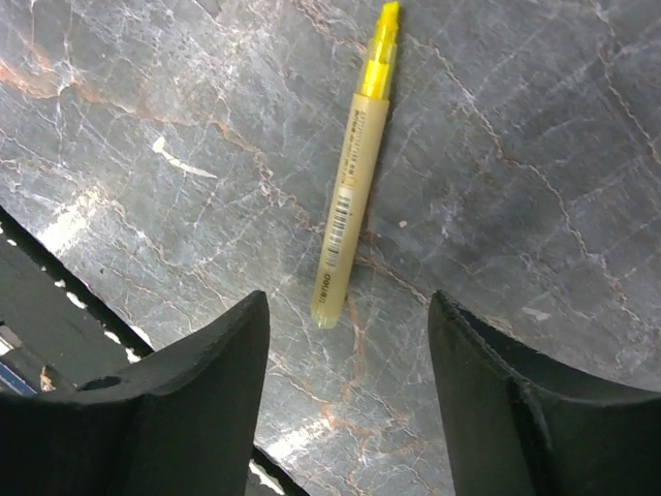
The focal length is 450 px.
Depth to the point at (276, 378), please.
About 18.6 cm from the camera.
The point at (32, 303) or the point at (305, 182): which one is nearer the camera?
The point at (305, 182) is closer.
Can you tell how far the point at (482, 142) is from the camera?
Around 13.6 cm.
